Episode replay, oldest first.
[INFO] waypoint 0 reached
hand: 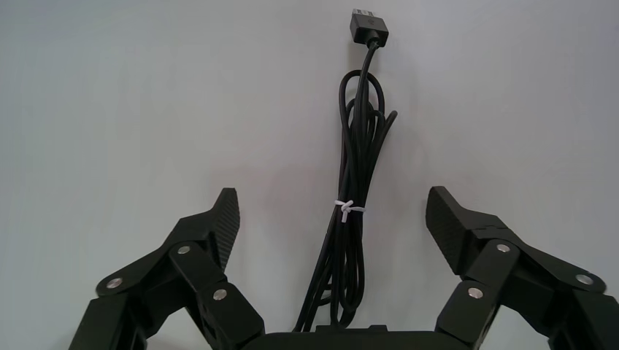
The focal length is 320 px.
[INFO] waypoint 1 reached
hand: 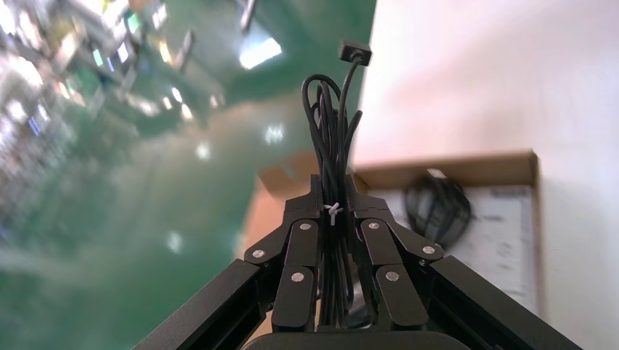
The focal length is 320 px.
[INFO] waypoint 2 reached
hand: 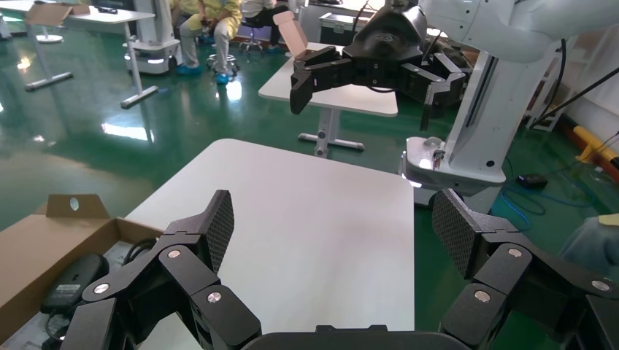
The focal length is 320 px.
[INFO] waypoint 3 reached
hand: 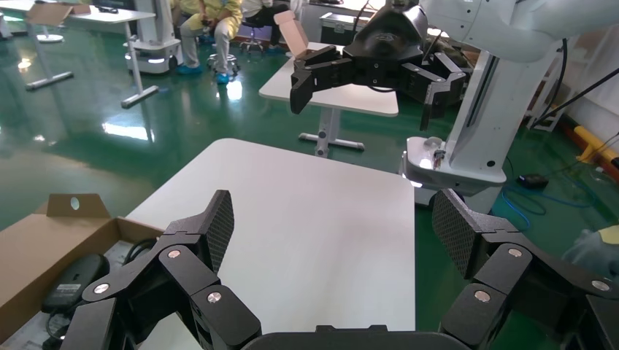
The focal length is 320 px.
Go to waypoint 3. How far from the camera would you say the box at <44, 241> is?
0.542 m
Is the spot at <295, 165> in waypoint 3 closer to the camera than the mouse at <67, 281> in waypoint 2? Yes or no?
No
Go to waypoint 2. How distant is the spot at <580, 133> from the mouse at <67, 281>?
3.972 m
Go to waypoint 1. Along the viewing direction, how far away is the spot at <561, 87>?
0.319 m
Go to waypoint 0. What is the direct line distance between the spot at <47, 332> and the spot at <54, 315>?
0.012 m
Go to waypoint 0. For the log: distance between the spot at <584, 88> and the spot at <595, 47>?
0.021 m
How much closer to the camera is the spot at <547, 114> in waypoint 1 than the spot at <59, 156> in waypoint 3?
1.778 m
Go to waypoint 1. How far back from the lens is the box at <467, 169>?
0.315 m
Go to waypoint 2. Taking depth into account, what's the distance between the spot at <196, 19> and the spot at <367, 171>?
3.285 m
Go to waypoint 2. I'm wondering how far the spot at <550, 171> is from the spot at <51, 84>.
4.659 m
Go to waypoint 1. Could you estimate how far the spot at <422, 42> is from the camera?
0.458 m
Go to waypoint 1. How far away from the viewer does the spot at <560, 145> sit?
0.298 m
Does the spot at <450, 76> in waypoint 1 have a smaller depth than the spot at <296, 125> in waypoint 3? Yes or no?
Yes
